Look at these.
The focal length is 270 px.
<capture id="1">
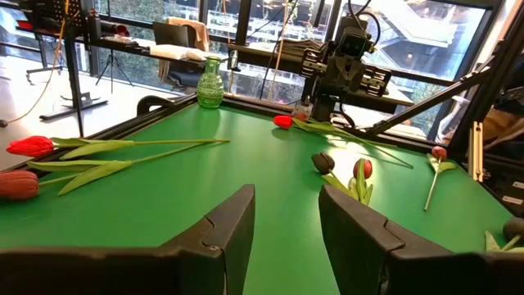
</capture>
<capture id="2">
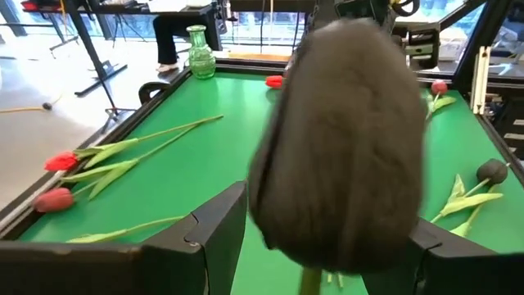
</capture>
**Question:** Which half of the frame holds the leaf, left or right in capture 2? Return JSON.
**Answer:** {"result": "left"}

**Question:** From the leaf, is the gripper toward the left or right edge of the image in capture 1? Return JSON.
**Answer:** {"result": "right"}

